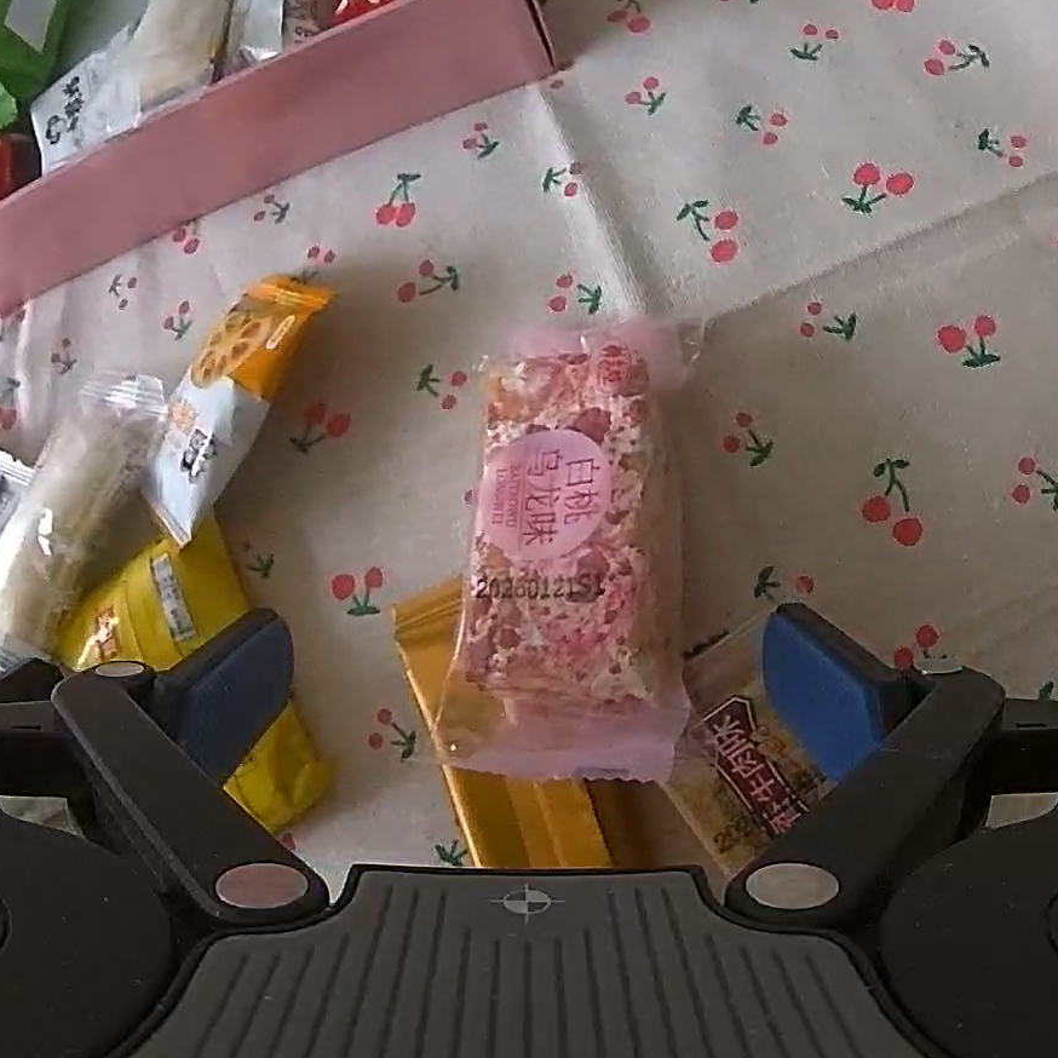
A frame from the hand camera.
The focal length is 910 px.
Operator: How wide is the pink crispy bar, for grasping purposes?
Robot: 36 mm
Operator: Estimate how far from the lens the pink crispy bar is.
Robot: 160 mm
